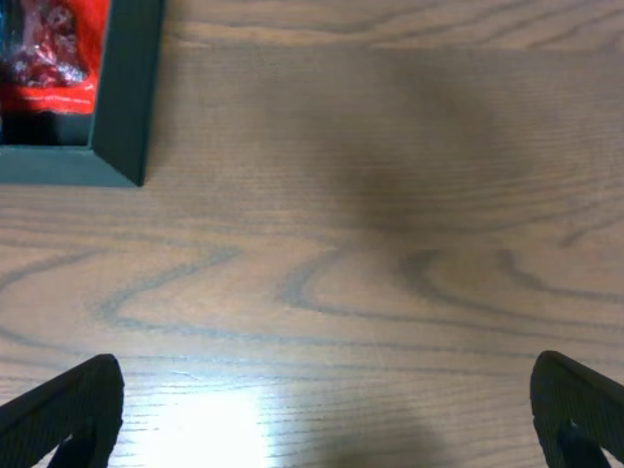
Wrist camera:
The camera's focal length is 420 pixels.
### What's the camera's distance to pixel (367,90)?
roughly 35.8 cm

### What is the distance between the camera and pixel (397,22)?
roughly 37.1 cm

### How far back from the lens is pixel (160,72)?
roughly 35.8 cm

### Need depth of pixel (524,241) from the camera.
roughly 33.4 cm

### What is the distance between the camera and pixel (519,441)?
roughly 30.5 cm

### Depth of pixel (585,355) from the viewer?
roughly 31.8 cm

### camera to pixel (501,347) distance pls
roughly 31.8 cm

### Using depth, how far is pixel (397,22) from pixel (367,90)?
roughly 7.3 cm

